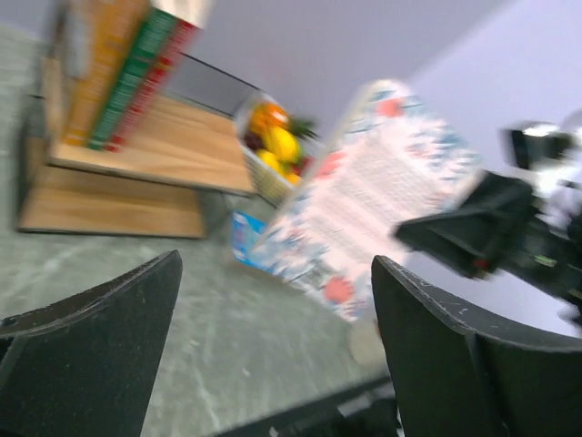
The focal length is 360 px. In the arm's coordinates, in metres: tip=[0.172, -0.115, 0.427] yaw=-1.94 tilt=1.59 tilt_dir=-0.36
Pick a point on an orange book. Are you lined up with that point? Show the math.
Orange book: at (118, 17)
Spot straight below the gripper: (23, 418)
Error right in the image: about -0.111 m, after correcting for the viewing angle (in raw pixels, the point is right of the landing spot)
Error up in the image: about 0.231 m
Image right, in the arm's axes = (cos(yaw), sin(yaw)) = (cos(-1.94), sin(-1.94)) = (-0.361, -0.933)
Image up, in the arm's axes = (-sin(yaw), cos(yaw)) = (0.933, -0.361)
Move = error right * image right + error up * image up = -0.111 * (-0.361, -0.933) + 0.231 * (0.933, -0.361) = (0.256, 0.020) m
Target = tip + move = (0.172, -0.115) + (0.256, 0.020) = (0.428, -0.095) m
Length of the move = sqrt(0.256^2 + 0.020^2) = 0.257 m
Lined up (within 0.02 m)? 0.257 >= 0.02, so no
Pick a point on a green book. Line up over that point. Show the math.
Green book: at (156, 29)
Spot straight below the gripper: (23, 418)
Error right in the image: about -0.083 m, after correcting for the viewing angle (in raw pixels, the point is right of the landing spot)
Error up in the image: about 0.242 m
Image right, in the arm's axes = (cos(yaw), sin(yaw)) = (cos(-1.94), sin(-1.94)) = (-0.361, -0.933)
Image up, in the arm's axes = (-sin(yaw), cos(yaw)) = (0.933, -0.361)
Move = error right * image right + error up * image up = -0.083 * (-0.361, -0.933) + 0.242 * (0.933, -0.361) = (0.256, -0.010) m
Target = tip + move = (0.172, -0.115) + (0.256, -0.010) = (0.428, -0.125) m
Length of the move = sqrt(0.256^2 + (-0.010)^2) = 0.256 m
Lined up before moving (within 0.02 m)? 0.256 >= 0.02, so no
